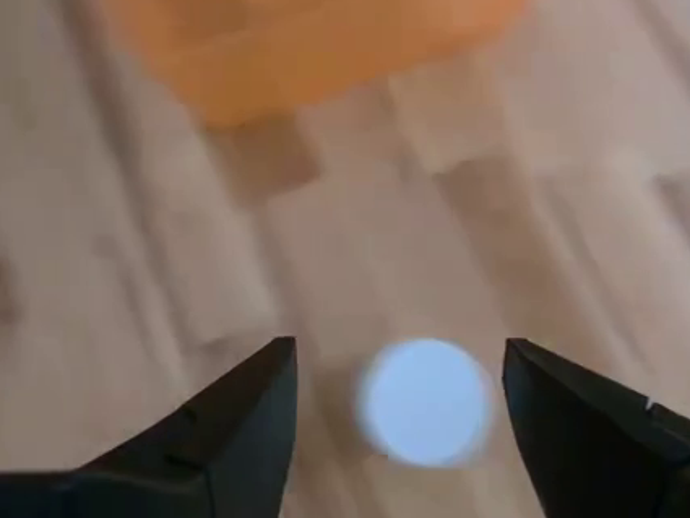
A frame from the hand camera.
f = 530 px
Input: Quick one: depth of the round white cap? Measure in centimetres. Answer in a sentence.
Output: It's 15.0 centimeters away.
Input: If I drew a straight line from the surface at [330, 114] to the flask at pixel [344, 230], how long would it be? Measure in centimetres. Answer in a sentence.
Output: This photo doesn't show any flask.
